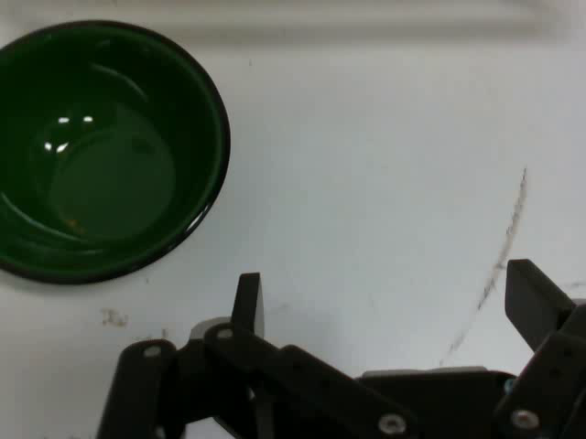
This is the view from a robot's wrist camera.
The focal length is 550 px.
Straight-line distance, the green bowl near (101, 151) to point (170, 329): 12 cm.
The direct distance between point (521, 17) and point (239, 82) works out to 20 cm.
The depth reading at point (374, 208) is 34 cm.
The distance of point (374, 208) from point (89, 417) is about 20 cm.
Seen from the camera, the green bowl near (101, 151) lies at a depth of 33 cm.
